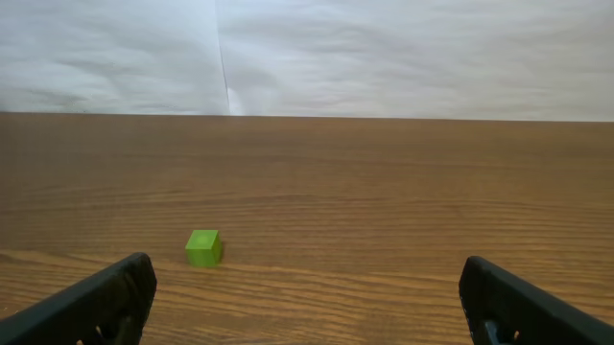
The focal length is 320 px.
From the camera's viewpoint, the closer of point (492, 21) and point (342, 263) is point (342, 263).
The depth at point (328, 179) is seventeen inches.
Along the camera's viewing axis, point (40, 247) is fourteen inches out.
In this image, the depth of point (336, 241) is roughly thirteen inches.
Along the camera's viewing axis, point (313, 309) is eleven inches out.
Between point (40, 247) and point (313, 309), the distance is twelve inches.
From point (328, 179) to point (231, 80) it is thirteen inches.
